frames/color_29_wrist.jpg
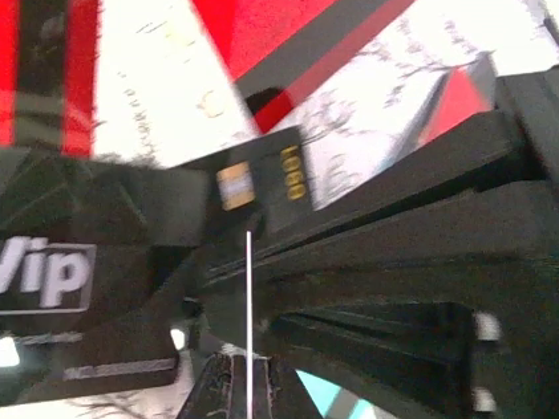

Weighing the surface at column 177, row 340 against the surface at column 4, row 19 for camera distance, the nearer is the surface at column 4, row 19.
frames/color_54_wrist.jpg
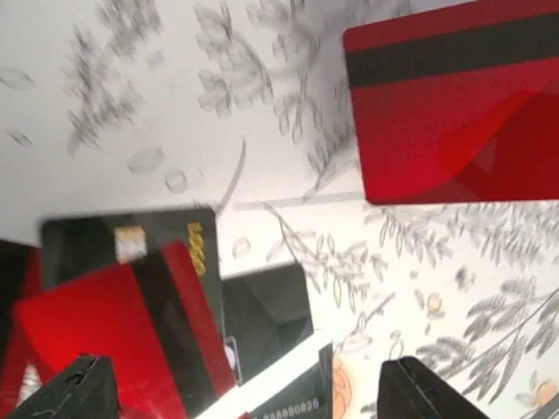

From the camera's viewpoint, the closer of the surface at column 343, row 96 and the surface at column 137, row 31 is the surface at column 137, row 31.
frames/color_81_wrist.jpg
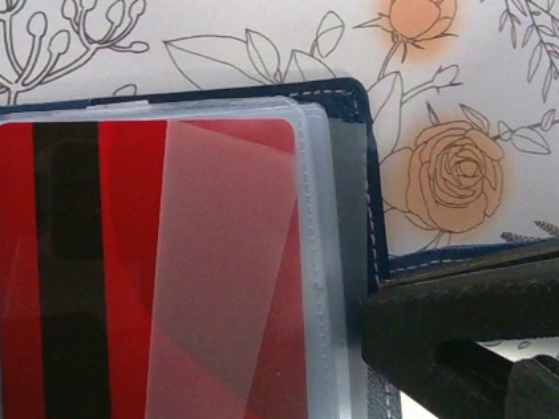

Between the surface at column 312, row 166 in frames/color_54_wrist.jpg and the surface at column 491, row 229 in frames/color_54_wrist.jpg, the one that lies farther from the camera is the surface at column 491, row 229 in frames/color_54_wrist.jpg.
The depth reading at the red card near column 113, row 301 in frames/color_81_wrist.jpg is four inches.
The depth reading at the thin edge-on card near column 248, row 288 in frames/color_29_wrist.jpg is five inches.
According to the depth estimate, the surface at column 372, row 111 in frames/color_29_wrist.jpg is seven inches from the camera.
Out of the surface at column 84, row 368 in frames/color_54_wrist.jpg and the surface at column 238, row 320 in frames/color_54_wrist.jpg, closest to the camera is the surface at column 84, row 368 in frames/color_54_wrist.jpg.
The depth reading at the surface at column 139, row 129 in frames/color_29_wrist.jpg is five inches.
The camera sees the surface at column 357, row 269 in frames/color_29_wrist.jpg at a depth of five inches.
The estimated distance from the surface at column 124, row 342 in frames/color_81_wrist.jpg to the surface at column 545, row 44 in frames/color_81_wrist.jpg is five inches.
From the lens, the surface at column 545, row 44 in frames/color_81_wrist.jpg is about six inches away.
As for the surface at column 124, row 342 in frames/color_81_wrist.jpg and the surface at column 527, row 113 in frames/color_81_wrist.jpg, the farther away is the surface at column 527, row 113 in frames/color_81_wrist.jpg.
